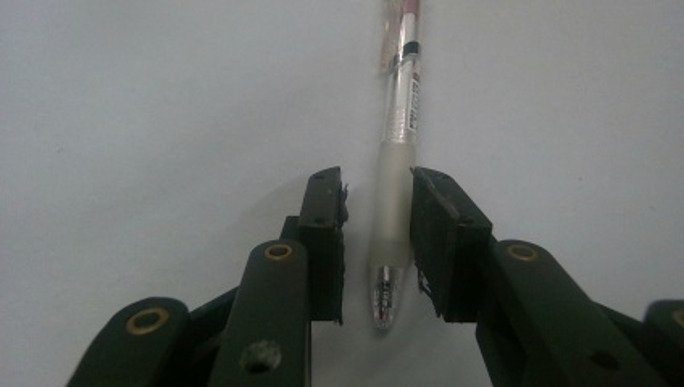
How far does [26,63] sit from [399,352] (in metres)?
0.169

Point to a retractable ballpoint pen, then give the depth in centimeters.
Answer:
(397,153), 9.9 centimeters

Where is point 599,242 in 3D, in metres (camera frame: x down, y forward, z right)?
(0.015, 0.107, 0.079)

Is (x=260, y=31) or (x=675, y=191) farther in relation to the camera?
(x=260, y=31)

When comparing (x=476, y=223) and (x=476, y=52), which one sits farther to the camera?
(x=476, y=52)

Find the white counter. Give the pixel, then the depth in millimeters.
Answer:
[145,105], 126 millimeters

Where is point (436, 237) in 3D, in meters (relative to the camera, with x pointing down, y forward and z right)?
(0.010, 0.079, 0.021)

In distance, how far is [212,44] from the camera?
13.7 centimetres

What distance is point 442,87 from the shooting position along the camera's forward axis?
129mm

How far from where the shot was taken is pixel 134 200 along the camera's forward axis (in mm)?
112

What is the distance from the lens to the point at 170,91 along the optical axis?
0.128 metres

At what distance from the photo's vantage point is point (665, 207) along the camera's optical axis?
111 millimetres

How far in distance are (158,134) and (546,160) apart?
0.133 m

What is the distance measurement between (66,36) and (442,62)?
14.9cm

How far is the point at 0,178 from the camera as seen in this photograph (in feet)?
0.376

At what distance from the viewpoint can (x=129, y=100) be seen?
0.127 meters

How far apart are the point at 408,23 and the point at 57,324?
150 mm

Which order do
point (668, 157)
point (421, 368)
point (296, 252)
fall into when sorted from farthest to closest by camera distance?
point (668, 157)
point (421, 368)
point (296, 252)

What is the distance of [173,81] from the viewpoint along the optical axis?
0.130 m
